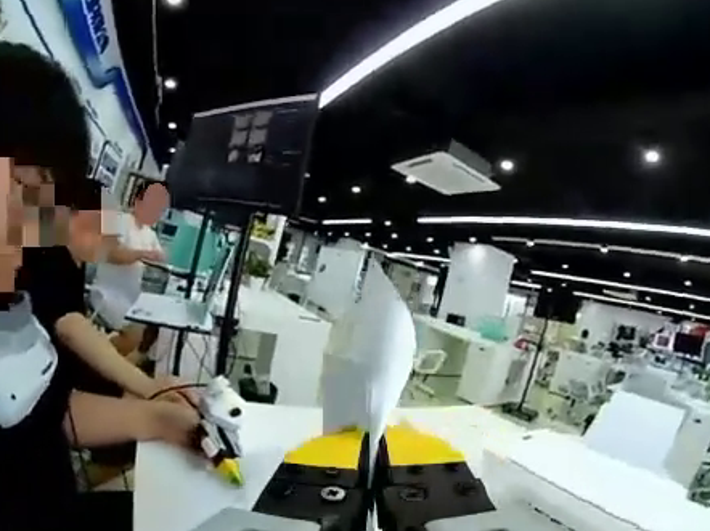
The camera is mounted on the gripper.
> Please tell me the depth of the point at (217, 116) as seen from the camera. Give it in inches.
about 40.9 inches
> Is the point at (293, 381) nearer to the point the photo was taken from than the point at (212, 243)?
no
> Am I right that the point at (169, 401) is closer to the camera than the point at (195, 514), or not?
no
